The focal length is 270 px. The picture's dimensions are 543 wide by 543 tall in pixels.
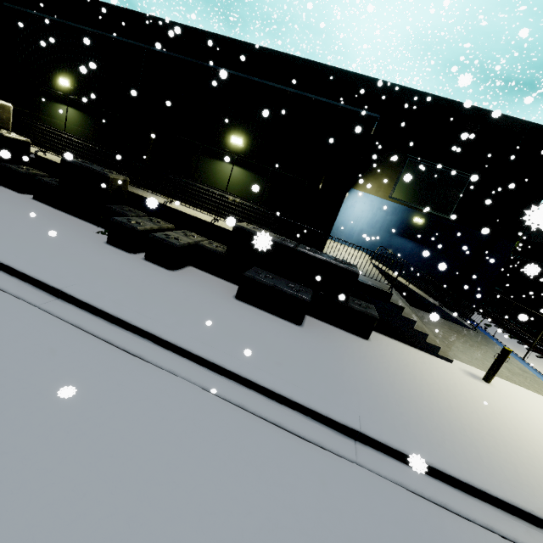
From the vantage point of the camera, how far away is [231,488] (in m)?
3.19

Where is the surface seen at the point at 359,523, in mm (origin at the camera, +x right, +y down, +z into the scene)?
(1068, 3069, 3301)

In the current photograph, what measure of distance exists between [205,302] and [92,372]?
2.99 metres

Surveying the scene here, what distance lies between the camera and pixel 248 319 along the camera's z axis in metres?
6.68

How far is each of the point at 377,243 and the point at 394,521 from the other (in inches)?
631

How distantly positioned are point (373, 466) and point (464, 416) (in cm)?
320

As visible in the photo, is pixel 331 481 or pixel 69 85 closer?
pixel 331 481

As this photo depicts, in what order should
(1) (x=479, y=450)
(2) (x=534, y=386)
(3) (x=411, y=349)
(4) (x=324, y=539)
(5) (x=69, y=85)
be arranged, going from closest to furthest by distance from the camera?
(4) (x=324, y=539), (1) (x=479, y=450), (3) (x=411, y=349), (2) (x=534, y=386), (5) (x=69, y=85)

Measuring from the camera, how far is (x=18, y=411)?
318cm

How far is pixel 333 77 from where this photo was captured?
1554 cm

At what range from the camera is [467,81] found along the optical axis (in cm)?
232

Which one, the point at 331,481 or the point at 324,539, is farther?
the point at 331,481

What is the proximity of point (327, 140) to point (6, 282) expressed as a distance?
9643 mm

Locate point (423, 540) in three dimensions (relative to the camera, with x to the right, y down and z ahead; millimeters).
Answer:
(1891, 3345, 3371)

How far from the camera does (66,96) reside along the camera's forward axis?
38.2ft

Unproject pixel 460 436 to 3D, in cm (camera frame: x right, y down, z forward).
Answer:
(359, 314, 516)

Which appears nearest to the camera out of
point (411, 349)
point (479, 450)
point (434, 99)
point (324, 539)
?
point (324, 539)

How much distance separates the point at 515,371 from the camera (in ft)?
33.9

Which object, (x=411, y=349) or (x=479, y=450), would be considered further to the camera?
(x=411, y=349)

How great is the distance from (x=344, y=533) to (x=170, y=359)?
339 centimetres

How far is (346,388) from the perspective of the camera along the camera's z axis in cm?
537

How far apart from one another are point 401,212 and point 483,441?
14.3m

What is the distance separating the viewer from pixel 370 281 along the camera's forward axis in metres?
9.19
